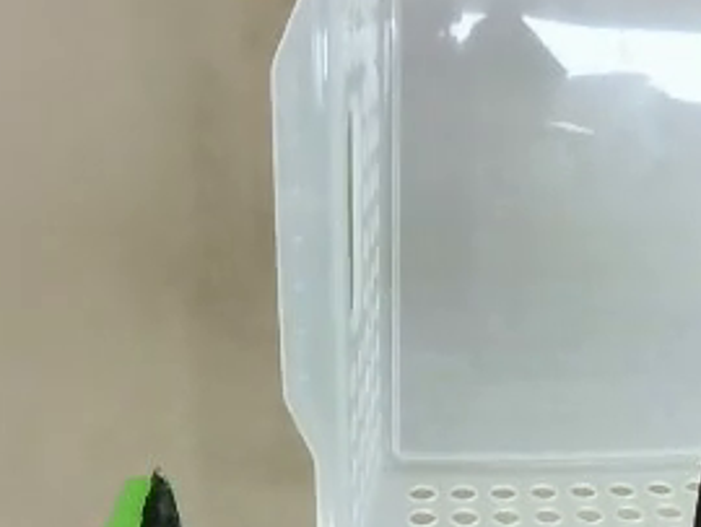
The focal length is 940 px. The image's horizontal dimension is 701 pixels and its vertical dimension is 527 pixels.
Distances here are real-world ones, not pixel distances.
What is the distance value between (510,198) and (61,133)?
0.431 ft

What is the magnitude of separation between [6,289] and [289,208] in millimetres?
134

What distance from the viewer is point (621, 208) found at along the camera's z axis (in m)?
0.261

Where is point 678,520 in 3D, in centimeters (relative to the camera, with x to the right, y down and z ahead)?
(9.6, 7.7, 26.0)

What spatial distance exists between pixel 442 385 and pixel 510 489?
0.038 meters

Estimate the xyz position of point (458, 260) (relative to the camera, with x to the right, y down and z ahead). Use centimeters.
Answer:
(3.1, -0.1, 26.9)

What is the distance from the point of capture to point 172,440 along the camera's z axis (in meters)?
0.293

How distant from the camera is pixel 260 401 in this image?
28.7 centimetres

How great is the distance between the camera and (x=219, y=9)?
0.825ft

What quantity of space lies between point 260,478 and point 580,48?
0.540 feet

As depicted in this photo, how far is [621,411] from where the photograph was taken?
0.919ft

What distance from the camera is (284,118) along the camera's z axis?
0.603 ft

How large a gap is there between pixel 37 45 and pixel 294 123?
11.4 centimetres

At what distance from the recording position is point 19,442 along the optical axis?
0.299m

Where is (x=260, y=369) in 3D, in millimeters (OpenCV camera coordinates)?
(-27, 32, 284)

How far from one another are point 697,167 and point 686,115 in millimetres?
16

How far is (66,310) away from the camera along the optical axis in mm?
282

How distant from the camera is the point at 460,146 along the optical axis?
25.8 centimetres
